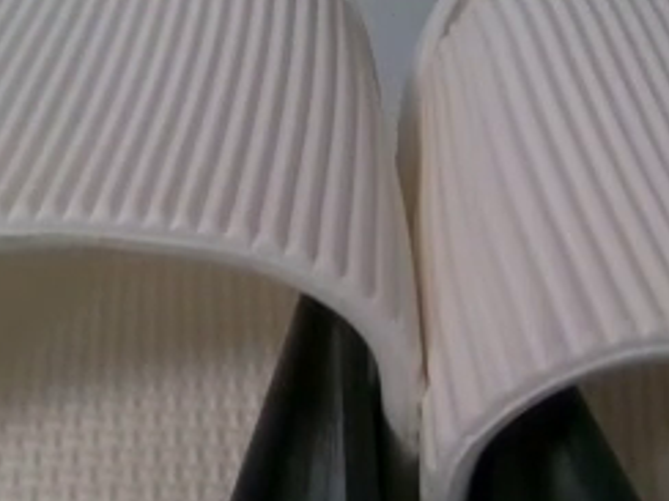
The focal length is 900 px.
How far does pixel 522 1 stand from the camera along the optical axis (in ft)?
0.486

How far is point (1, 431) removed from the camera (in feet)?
0.462

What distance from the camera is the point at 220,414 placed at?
0.141 meters

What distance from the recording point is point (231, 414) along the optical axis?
140 mm

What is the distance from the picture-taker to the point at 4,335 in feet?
0.478

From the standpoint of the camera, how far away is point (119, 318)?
0.148m
